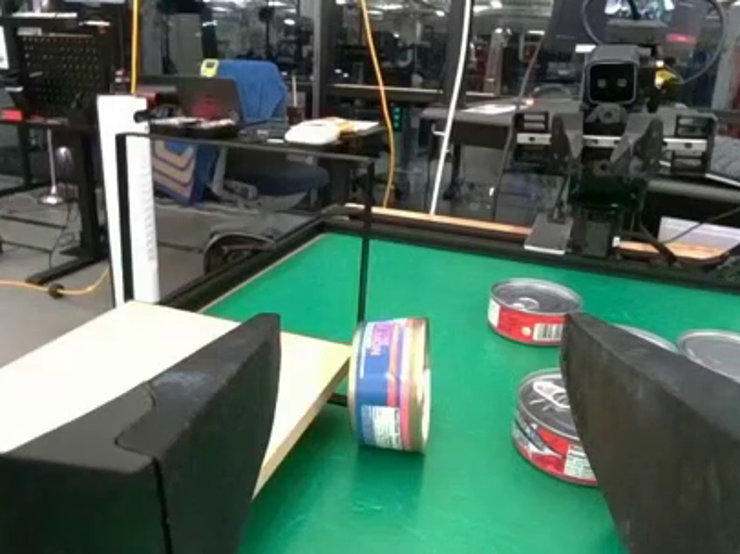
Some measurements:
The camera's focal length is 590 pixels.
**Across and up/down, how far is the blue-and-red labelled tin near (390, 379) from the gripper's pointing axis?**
0.1 cm to the right; 13.8 cm down.

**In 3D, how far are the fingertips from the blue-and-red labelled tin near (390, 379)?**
About 24.1 cm.

